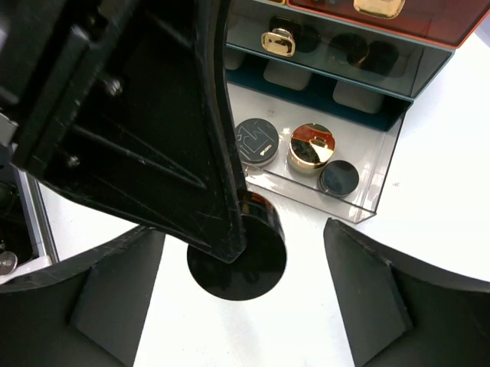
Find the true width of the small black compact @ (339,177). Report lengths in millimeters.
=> It measures about 45 millimeters.
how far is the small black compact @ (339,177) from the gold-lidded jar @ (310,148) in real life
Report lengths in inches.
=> 2.0 inches
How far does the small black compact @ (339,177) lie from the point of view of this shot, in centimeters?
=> It's roughly 36.7 centimeters from the lens.
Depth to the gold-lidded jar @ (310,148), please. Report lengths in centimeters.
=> I'd estimate 36.6 centimeters.
